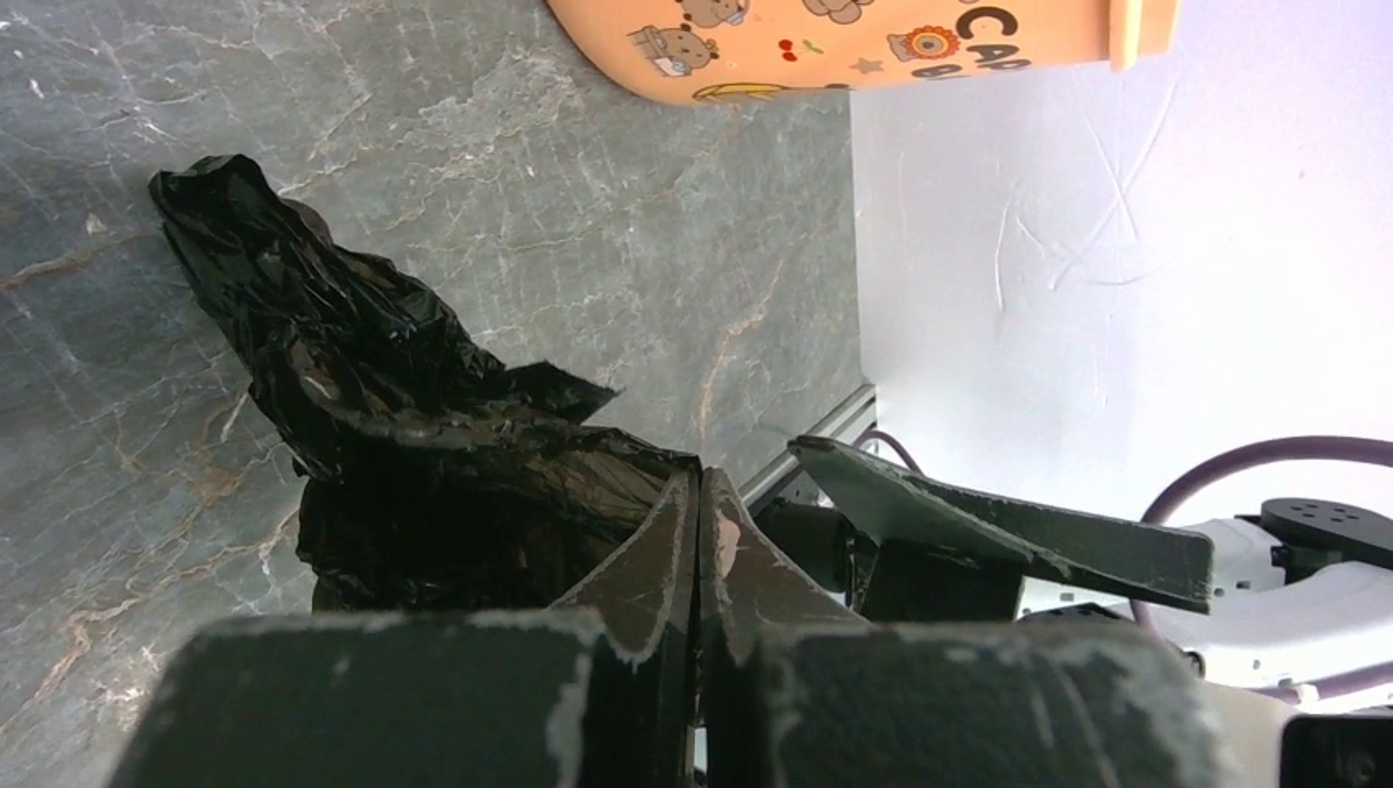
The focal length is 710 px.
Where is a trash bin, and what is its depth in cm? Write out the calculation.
Location: (689, 50)
Edges: (585, 52), (1158, 52)
Apparent size = 1158 - 585 = 573 px
Real size ~ 24.0 cm
Distance = focal length * real size / apparent size = 710 * 24.0 / 573 = 29.7 cm
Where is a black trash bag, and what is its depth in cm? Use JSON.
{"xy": [472, 501], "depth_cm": 15.9}
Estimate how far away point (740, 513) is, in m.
0.12
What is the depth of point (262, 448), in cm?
22.5
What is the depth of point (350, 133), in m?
0.24
